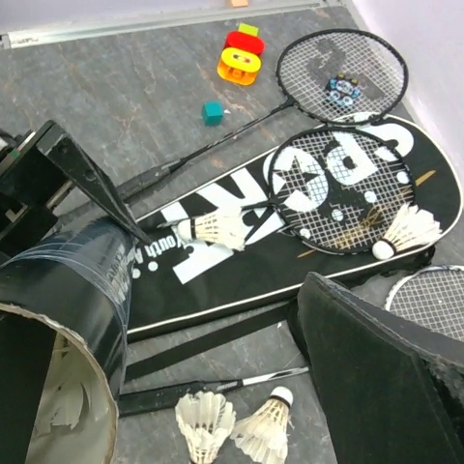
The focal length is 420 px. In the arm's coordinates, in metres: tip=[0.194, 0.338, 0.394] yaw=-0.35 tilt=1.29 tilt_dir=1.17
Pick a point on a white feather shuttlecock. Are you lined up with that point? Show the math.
White feather shuttlecock: pixel (204, 411)
Going straight down, the gripper lands at: (129, 370)
Offset right in the image ≈ 0.082 m
Offset up in the image ≈ -0.044 m
Image right, in the arm's axes = (cos(yaw), sin(yaw)) = (cos(-0.35), sin(-0.35)) = (0.939, -0.343)
Image up, in the arm's axes = (-sin(yaw), cos(yaw)) = (0.343, 0.939)
Move = offset right × image right + offset up × image up = 0.082 × (0.939, -0.343) + (-0.044) × (0.343, 0.939) = (0.062, -0.069) m
New position = tip + move = (0.194, 0.338) + (0.062, -0.069) = (0.256, 0.269) m
Distance to move = √(0.062² + (-0.069)²) = 0.093 m
Lined up (within 0.02 m)? 0.093 ≥ 0.02, so no
